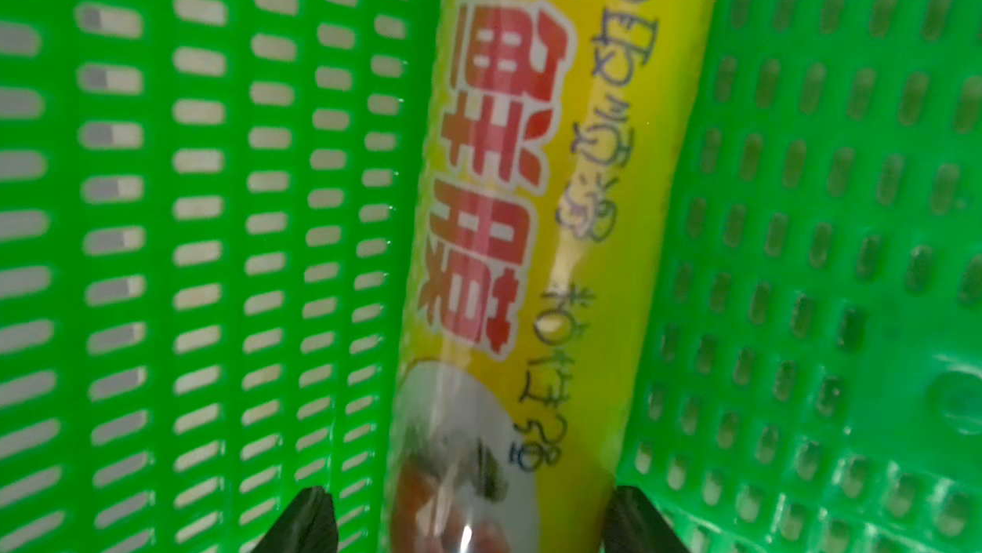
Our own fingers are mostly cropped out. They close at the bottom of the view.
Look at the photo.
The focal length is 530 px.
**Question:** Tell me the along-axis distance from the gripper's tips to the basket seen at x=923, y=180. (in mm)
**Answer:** 10 millimeters

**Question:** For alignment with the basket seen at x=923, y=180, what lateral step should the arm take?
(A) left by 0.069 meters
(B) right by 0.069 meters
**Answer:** (B)

